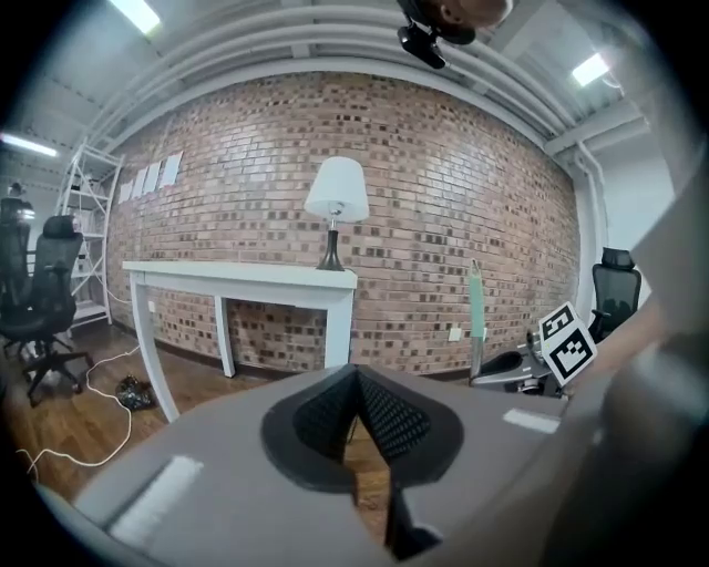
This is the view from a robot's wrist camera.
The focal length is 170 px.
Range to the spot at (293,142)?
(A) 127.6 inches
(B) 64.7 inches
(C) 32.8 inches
(C) 32.8 inches

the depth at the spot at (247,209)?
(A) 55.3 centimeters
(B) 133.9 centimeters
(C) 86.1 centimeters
(C) 86.1 centimeters

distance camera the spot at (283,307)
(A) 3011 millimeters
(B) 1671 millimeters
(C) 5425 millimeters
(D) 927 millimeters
(D) 927 millimeters

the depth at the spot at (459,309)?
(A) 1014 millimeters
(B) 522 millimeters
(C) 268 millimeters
(A) 1014 millimeters

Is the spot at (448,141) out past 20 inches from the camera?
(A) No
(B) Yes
(B) Yes

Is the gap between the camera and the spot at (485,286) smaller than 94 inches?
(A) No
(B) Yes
(B) Yes

